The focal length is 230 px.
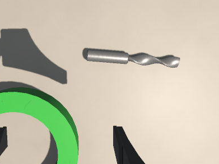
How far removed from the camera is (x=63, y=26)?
207 millimetres

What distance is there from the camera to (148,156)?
0.234m

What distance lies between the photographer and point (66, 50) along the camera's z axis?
210 mm

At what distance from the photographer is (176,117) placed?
0.231m

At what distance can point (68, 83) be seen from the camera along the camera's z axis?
0.704 ft

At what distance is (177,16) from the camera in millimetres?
217

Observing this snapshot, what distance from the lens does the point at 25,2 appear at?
0.200m

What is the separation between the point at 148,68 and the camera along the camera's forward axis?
8.70 inches

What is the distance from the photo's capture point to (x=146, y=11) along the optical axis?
213 millimetres
